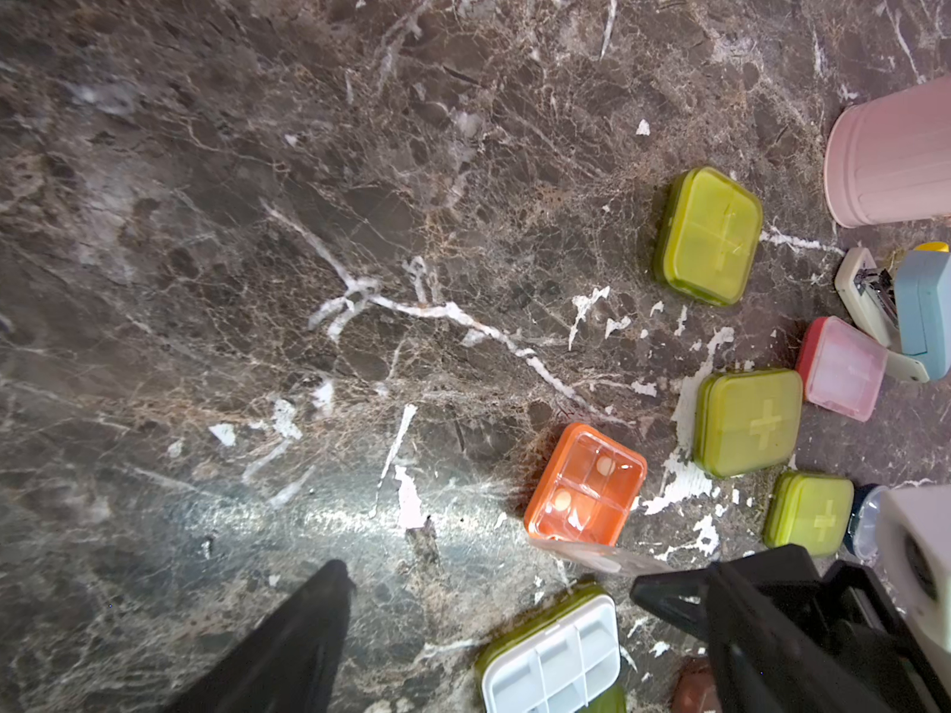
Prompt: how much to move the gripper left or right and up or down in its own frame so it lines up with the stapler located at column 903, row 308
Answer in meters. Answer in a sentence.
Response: The alignment correction needed for the stapler located at column 903, row 308 in gripper coordinates is 0.312 m right and 0.027 m down.

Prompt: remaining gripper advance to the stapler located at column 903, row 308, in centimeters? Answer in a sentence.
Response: Along the gripper's pointing direction, the stapler located at column 903, row 308 lies ahead of the fingertips by 24.5 cm.

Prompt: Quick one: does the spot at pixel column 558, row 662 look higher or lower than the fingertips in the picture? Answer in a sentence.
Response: The spot at pixel column 558, row 662 is lower in the picture.

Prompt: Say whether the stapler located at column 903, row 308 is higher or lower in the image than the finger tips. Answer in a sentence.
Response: In the image, the stapler located at column 903, row 308 appears higher than the finger tips.

